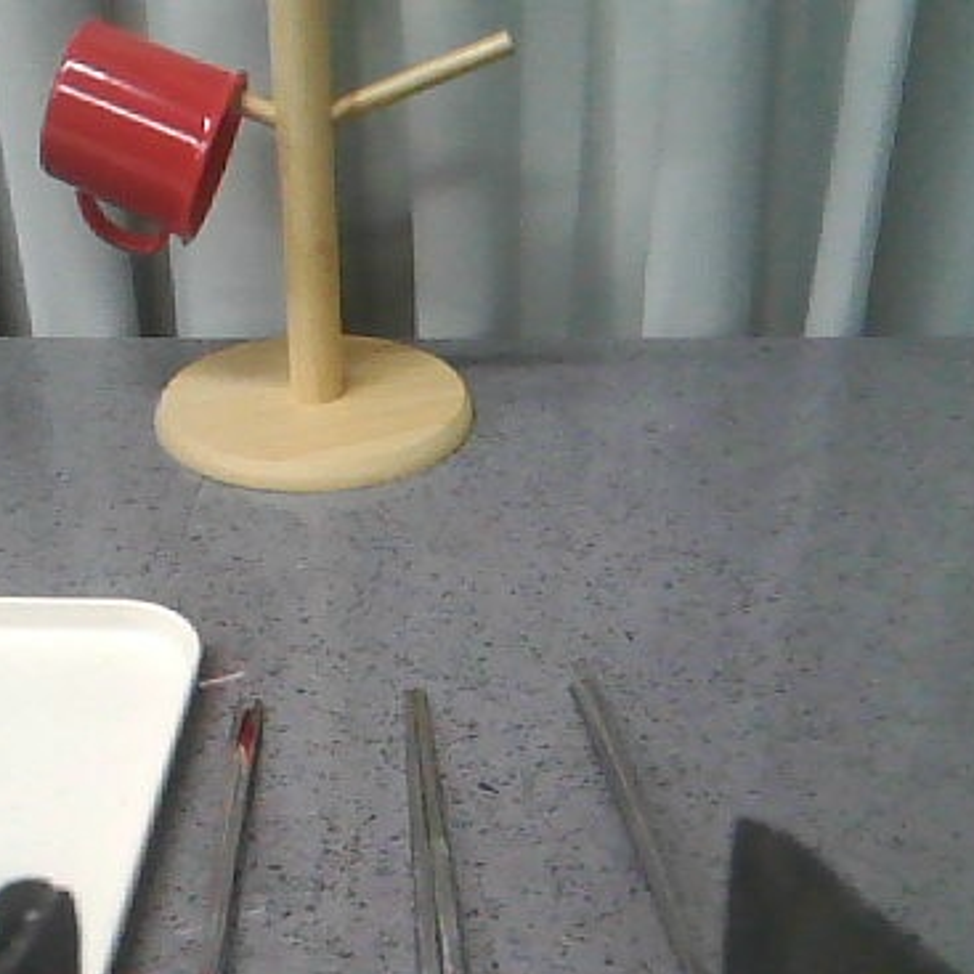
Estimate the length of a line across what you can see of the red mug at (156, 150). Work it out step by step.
Actual size ≈ 7.2 cm
Endpoints: (46, 110), (220, 174)
Size in pixels = √((220 − 46)² + (174 − 110)²) = 185 px
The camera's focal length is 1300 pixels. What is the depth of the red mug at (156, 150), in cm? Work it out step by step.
Distance = focal length × actual size ÷ size in pixels = 1300 × 7.2 ÷ 185 = 50.6 cm
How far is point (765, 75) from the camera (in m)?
0.628
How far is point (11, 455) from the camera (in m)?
0.595
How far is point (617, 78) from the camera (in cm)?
63.8
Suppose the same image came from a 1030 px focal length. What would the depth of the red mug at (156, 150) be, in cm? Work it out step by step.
Distance = focal length × actual size ÷ size in pixels = 1030 × 7.2 ÷ 185 = 40.1 cm
